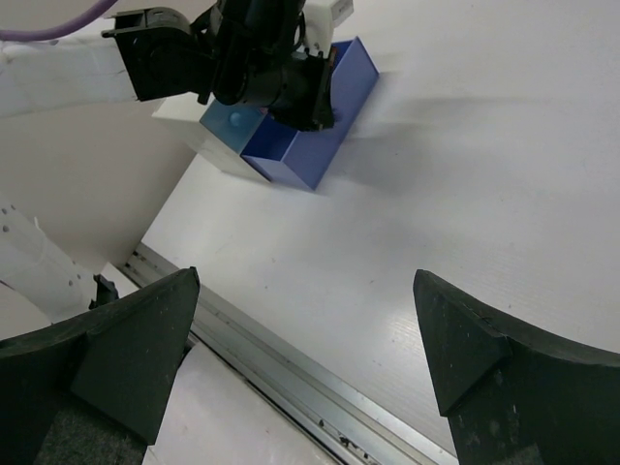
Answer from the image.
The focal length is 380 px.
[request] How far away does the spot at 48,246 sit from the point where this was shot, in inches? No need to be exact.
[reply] around 17 in
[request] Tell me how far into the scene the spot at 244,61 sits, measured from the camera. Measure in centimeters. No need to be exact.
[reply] around 35 cm
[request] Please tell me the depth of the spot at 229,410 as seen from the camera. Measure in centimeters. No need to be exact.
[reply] around 45 cm
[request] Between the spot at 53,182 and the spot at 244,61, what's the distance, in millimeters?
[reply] around 571 mm
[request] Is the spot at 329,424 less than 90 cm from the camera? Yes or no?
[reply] yes
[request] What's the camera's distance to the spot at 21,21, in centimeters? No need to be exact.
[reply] around 64 cm
